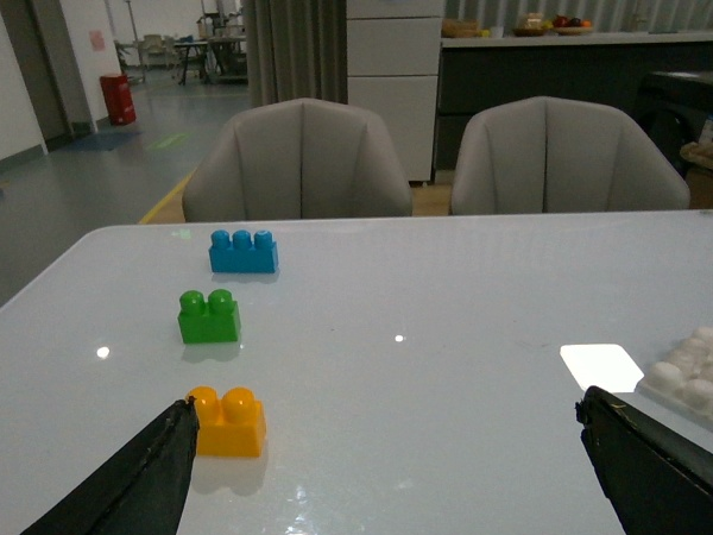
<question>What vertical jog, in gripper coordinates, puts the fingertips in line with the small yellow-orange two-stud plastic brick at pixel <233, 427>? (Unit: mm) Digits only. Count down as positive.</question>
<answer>225</answer>
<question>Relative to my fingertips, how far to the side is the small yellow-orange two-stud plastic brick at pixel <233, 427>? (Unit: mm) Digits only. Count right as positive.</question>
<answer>-91</answer>
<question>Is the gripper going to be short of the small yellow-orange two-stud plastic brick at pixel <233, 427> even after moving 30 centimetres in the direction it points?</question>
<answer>Nope.</answer>
